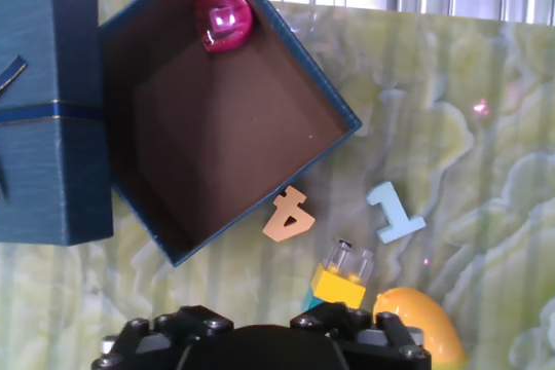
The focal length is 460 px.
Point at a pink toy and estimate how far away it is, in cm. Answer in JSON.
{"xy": [224, 24], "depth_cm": 33.1}
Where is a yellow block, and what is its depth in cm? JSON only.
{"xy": [342, 280], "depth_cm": 32.0}
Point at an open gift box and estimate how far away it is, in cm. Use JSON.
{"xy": [343, 108], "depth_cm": 27.7}
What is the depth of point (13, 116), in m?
0.275
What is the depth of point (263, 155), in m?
0.349
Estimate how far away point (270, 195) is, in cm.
29.3
